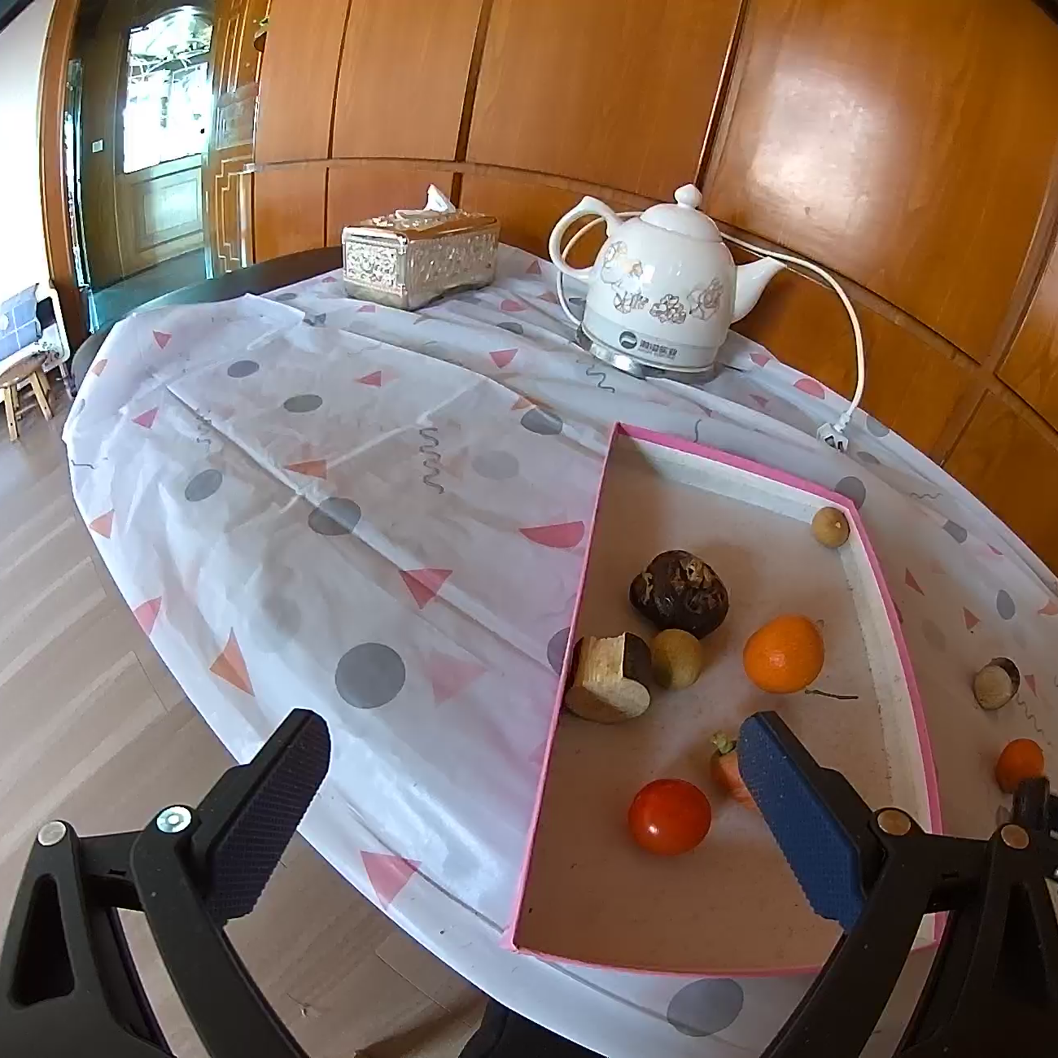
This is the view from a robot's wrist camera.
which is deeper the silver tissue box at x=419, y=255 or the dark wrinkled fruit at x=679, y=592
I think the silver tissue box.
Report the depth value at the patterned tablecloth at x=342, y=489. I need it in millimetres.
Looks like 275 mm.
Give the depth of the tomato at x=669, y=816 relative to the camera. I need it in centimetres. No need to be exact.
That's 15 cm.
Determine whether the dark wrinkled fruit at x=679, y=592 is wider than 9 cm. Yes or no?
No
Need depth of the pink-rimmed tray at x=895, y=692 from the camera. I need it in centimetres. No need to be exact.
Roughly 21 cm.
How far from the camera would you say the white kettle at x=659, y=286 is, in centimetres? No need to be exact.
The camera is 39 cm from the white kettle at x=659, y=286.
